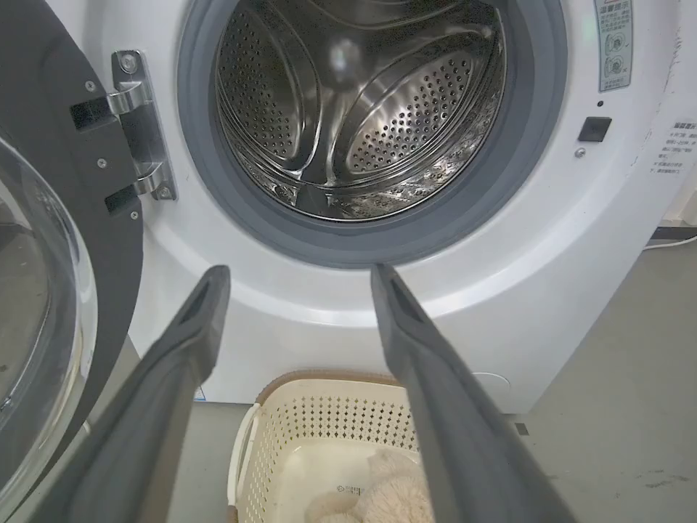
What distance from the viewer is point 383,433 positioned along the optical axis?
55.1 cm

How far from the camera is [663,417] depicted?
0.657m

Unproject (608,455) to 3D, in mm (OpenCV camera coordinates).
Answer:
(405, 304, 599)

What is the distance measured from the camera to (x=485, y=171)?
387 mm

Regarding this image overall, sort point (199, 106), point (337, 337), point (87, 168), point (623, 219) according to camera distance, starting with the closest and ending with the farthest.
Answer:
point (87, 168) → point (199, 106) → point (623, 219) → point (337, 337)

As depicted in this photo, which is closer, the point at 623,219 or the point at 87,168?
the point at 87,168

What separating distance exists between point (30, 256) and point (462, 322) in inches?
17.36

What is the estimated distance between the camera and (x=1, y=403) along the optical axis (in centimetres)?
23.3

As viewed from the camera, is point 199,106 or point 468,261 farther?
point 468,261

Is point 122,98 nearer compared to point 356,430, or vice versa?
point 122,98

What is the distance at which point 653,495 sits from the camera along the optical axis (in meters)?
0.556

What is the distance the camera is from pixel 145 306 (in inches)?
16.72

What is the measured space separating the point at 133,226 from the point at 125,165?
56 mm

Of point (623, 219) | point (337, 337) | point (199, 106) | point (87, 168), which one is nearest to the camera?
point (87, 168)

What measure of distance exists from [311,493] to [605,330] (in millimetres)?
680

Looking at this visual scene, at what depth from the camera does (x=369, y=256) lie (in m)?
0.413

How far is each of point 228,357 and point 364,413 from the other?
0.707 ft

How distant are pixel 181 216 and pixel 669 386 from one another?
887 mm

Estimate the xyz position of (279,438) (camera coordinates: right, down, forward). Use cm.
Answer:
(-10.5, 26.3, 52.2)

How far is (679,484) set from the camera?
0.572 meters

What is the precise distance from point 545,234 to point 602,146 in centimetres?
9.8

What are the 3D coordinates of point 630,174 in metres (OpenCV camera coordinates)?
(0.254, -0.079, 0.345)

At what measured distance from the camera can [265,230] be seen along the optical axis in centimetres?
38.9
